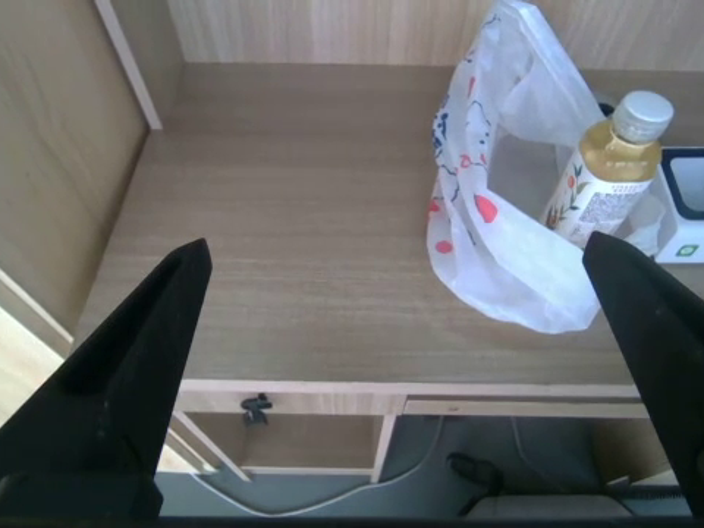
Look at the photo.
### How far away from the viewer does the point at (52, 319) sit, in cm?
That's 40.7 cm.

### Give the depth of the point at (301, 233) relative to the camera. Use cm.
Around 47.5 cm.

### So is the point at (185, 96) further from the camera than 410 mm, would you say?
yes

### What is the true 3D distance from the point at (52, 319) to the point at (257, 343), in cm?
It's about 18.1 cm.

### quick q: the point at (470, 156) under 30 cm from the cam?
no

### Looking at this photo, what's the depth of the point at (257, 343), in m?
I'd say 0.407 m.

